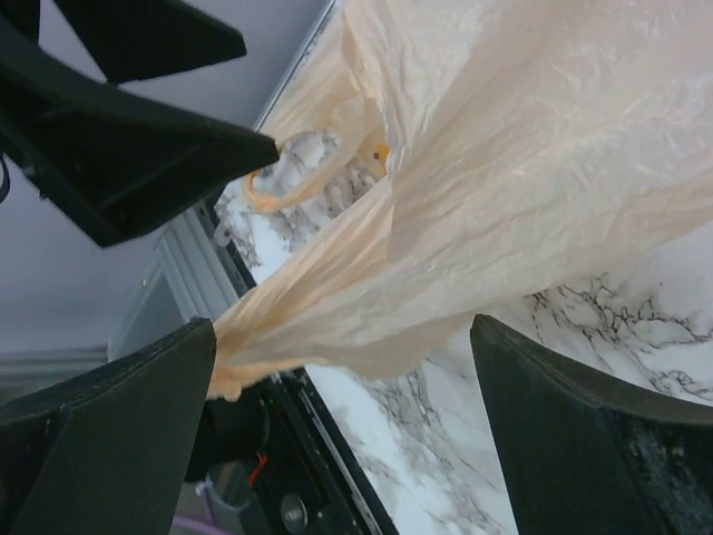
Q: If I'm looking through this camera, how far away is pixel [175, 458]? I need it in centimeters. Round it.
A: about 12 centimeters
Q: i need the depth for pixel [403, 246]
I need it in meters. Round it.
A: about 0.14 meters
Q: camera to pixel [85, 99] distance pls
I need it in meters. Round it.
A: about 0.14 meters
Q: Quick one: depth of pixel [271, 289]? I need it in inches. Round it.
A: about 6 inches
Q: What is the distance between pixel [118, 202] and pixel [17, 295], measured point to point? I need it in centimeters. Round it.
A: about 46 centimeters
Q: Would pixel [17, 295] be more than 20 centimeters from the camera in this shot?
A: yes
